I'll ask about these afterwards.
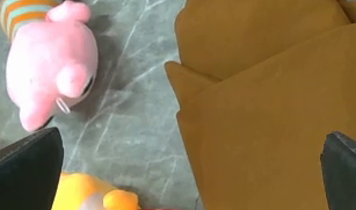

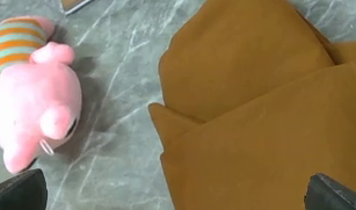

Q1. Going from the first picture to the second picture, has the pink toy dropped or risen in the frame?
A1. dropped

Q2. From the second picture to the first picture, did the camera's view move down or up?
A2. down

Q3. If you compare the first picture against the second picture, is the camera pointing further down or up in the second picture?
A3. up

